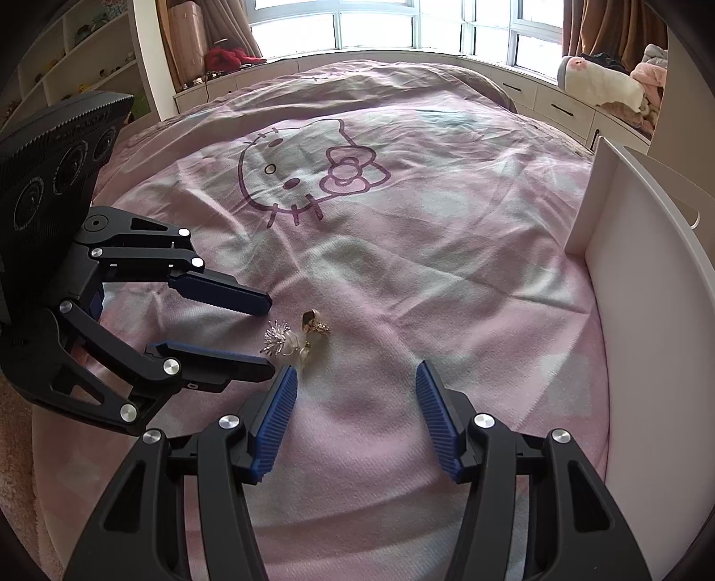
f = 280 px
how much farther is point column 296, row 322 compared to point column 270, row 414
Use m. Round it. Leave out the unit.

0.06

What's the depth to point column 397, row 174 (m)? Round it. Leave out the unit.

0.21

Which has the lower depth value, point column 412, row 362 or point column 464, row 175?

point column 412, row 362

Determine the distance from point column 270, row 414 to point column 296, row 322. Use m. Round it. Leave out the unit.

0.07

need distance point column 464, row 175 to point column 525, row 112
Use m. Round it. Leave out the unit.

1.43

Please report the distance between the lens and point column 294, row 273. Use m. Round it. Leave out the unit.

0.17

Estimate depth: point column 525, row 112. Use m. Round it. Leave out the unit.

1.01

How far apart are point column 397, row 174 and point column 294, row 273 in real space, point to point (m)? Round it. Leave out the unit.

0.13

